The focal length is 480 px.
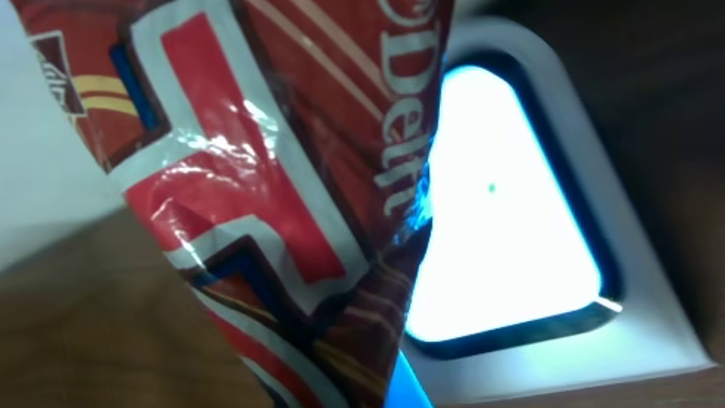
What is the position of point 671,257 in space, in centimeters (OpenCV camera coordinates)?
(10.8, 1.9, 17.2)

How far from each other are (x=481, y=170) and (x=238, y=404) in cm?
20.1

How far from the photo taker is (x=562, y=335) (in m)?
0.189

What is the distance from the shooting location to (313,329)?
0.066 m

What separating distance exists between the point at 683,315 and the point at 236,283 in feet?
0.543

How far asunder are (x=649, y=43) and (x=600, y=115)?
0.031 metres

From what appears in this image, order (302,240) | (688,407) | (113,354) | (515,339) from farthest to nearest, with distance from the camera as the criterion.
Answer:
1. (113,354)
2. (515,339)
3. (688,407)
4. (302,240)

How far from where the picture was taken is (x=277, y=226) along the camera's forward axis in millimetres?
64

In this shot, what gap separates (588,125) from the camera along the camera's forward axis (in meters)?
0.192

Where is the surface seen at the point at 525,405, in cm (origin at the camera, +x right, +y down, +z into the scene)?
(6.5, 8.0, 19.4)

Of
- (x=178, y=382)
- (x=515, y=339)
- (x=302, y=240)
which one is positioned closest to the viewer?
(x=302, y=240)

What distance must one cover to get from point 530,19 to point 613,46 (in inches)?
1.48

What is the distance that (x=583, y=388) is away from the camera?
0.183m

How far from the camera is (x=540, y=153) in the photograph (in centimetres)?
20.2

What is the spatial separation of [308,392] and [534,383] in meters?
0.151

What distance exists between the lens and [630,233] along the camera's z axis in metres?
0.180

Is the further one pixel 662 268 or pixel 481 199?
pixel 481 199

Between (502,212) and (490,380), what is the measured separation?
0.070 metres

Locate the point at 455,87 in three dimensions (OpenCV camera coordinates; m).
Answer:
(0.043, -0.055, 0.225)

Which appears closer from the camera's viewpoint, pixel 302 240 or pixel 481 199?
pixel 302 240

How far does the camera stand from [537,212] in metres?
0.201

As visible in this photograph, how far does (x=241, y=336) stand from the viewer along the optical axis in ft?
0.215

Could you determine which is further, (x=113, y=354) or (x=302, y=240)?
(x=113, y=354)
